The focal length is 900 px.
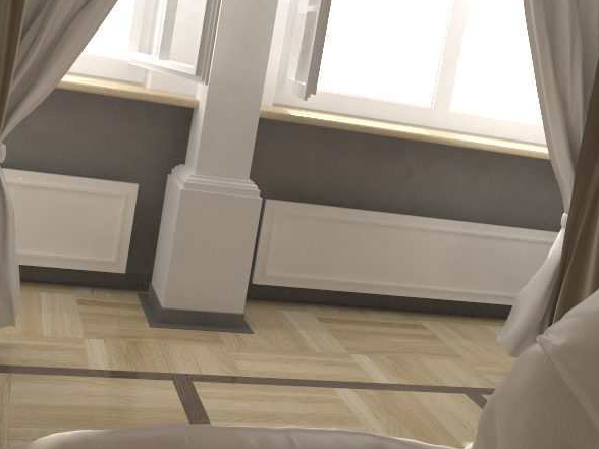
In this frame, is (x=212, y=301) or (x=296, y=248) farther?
(x=296, y=248)

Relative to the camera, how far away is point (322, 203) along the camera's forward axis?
379 centimetres

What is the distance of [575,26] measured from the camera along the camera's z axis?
10.2 ft

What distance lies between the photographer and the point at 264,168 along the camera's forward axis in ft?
12.1

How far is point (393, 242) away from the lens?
3807 mm

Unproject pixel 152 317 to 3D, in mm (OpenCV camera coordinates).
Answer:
(-533, 334, 3320)

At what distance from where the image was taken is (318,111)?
3.82 m

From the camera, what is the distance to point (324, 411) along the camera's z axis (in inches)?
108

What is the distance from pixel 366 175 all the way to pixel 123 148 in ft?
3.34

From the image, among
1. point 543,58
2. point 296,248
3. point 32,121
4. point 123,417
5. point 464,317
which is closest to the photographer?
point 123,417

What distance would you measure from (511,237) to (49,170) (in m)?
1.97

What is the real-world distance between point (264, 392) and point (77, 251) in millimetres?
1042

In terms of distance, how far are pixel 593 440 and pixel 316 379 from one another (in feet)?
6.63

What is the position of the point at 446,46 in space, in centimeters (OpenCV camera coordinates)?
(65, -78, 391)

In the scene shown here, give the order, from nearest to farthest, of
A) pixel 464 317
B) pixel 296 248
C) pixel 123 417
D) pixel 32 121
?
pixel 123 417 < pixel 32 121 < pixel 296 248 < pixel 464 317

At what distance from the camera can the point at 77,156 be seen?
346cm

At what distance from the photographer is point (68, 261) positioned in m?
3.43

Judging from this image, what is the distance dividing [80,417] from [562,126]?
190cm

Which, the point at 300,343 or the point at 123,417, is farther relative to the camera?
the point at 300,343

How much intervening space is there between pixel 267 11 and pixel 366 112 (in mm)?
854

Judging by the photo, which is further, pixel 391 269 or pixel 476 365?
pixel 391 269

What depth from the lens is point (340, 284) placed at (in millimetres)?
3781

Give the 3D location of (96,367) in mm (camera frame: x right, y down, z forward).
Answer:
(-615, 430, 2786)
